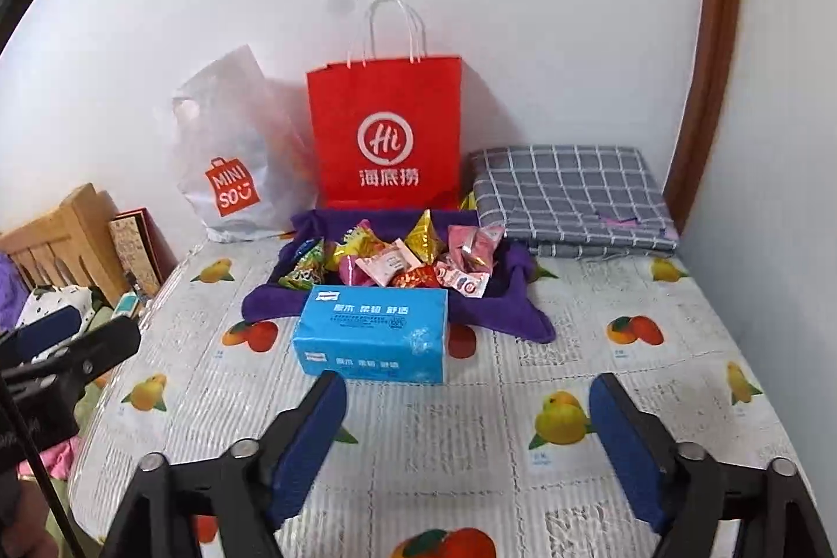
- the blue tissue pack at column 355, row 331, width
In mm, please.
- 99 millimeters
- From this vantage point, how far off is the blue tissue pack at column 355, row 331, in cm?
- 33.5 centimeters
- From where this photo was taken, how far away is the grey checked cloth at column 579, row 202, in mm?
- 576 millimeters
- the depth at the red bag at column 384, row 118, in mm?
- 479 millimeters
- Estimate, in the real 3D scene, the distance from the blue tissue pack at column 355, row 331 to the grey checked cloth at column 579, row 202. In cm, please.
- 42.2 centimeters
